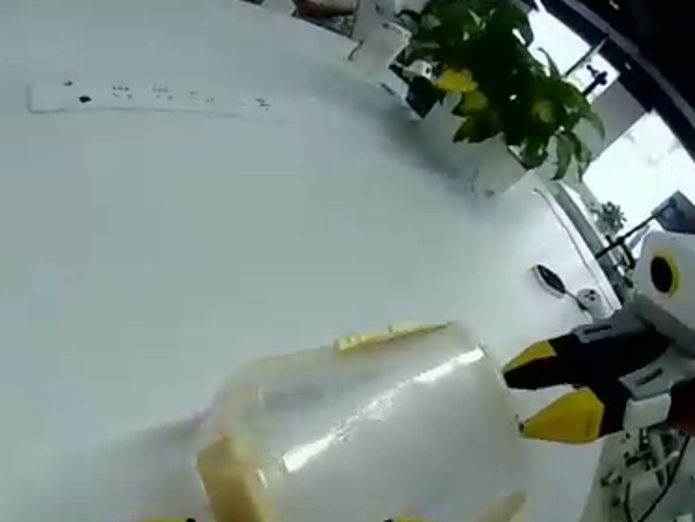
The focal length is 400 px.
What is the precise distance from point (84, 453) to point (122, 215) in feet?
0.497

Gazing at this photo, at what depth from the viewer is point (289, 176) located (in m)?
0.362

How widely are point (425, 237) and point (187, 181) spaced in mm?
272

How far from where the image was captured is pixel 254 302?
243 millimetres

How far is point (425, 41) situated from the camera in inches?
24.39

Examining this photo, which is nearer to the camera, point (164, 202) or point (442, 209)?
point (164, 202)

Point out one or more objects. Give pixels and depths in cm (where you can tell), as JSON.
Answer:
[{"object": "potted plant", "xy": [513, 73], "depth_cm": 53.3}, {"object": "clear plastic food container", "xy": [364, 455]}, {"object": "white power strip", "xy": [149, 97], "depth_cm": 32.5}]

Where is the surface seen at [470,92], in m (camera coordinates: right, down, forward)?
(0.188, -0.258, 0.538)

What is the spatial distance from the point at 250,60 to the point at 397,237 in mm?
352

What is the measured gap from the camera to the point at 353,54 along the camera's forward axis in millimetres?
835

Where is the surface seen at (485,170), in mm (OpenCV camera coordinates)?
(232, -158, 626)

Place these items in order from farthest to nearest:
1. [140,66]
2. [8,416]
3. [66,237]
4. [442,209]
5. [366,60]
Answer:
[366,60]
[442,209]
[140,66]
[66,237]
[8,416]

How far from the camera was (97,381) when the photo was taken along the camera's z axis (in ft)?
0.505

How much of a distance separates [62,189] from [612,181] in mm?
5516

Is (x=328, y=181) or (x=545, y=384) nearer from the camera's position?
(x=545, y=384)

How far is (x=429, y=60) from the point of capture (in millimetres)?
627

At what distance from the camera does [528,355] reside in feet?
0.783

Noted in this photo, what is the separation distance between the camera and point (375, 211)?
0.414m
